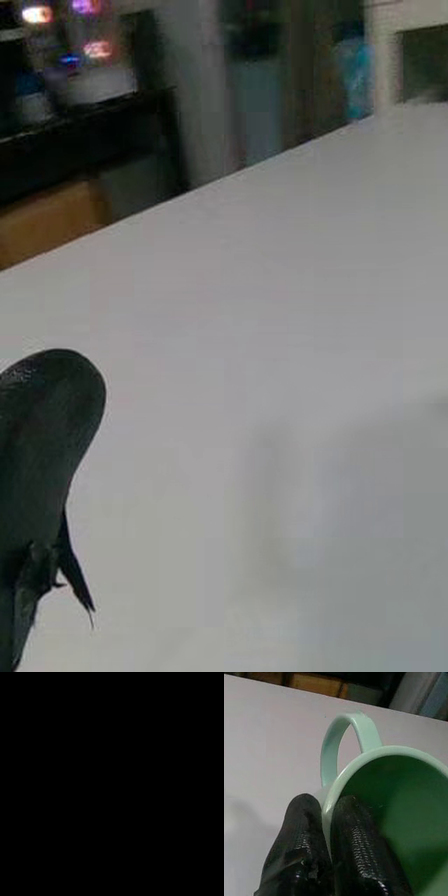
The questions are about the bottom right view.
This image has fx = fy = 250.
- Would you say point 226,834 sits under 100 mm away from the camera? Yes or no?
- no
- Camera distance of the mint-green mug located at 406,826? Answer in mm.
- 140 mm
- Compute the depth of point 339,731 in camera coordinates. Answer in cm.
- 14 cm
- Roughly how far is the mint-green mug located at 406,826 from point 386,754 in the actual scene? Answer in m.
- 0.05 m
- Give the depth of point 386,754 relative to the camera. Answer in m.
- 0.10 m
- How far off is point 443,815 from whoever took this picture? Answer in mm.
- 123 mm
